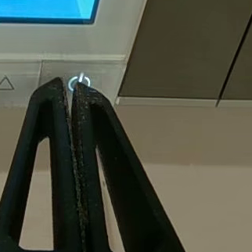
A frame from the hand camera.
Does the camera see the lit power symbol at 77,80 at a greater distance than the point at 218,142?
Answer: Nope.
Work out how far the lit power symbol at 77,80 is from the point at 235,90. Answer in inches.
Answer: Approximately 1.8 inches.
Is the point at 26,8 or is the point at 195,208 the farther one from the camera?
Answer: The point at 195,208.
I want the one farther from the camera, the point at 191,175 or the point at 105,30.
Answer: The point at 191,175.
